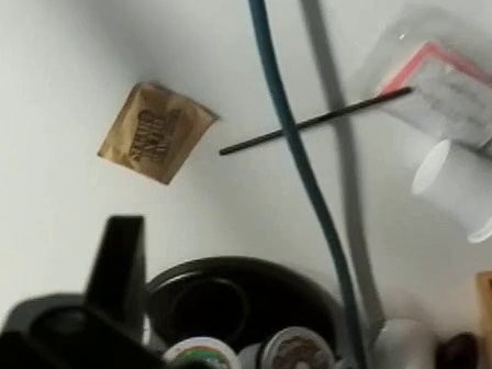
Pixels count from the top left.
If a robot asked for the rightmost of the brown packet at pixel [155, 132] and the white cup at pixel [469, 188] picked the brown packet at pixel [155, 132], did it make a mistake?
Yes
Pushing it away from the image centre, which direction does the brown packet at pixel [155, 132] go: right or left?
Left
